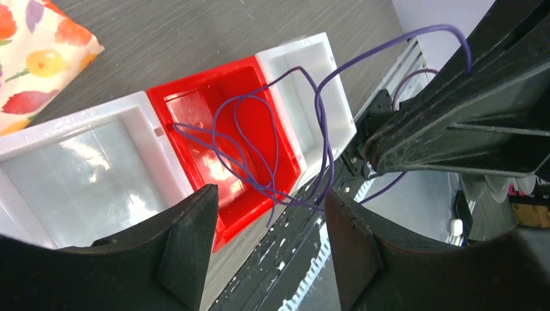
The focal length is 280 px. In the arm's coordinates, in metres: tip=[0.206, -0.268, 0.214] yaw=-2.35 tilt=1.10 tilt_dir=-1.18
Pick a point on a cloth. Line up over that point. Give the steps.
Cloth: at (50, 48)
Going straight down, the gripper lands at: (171, 186)
Gap right in the picture ≈ -0.103 m
Gap up in the picture ≈ 0.115 m
Picture right, in the arm's axes = (cos(yaw), sin(yaw)) = (cos(-2.35), sin(-2.35)) = (-0.703, -0.711)
Picture up, in the arm's axes = (-sin(yaw), cos(yaw)) = (0.711, -0.703)
Move = gap right · picture right + gap up · picture up = -0.103 · (-0.703, -0.711) + 0.115 · (0.711, -0.703) = (0.154, -0.008) m
Target = tip + move = (0.206, -0.268) + (0.154, -0.008) = (0.360, -0.276) m
Distance to move = √(0.154² + (-0.008)²) = 0.154 m
Lined up before moving (within 0.02 m)? 0.154 ≥ 0.02, so no
